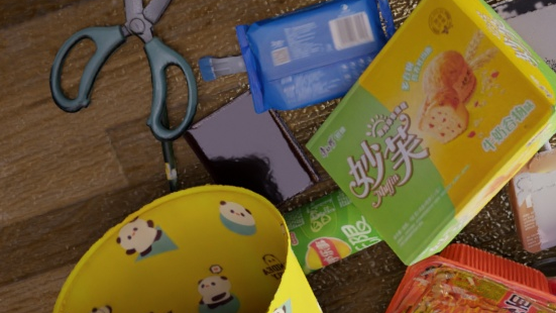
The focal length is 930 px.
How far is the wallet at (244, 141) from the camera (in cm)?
95.8
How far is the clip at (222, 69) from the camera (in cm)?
92.8
